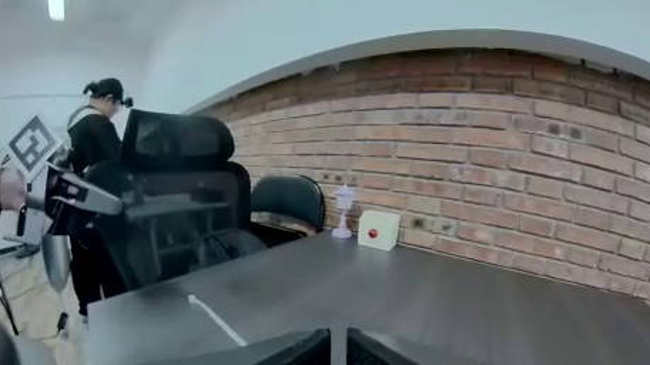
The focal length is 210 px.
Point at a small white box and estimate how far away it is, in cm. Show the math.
Location: (377, 233)
Opposite edges: (359, 226), (397, 233)
Apparent size = √((397 - 359)² + (233 - 226)²) = 39 px
Real size ≈ 12.6 cm
Depth = focal length × real size / apparent size = 210 × 12.6 / 39 = 67.8 cm
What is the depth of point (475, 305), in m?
0.389
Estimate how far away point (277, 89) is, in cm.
101.6
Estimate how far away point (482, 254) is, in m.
0.618
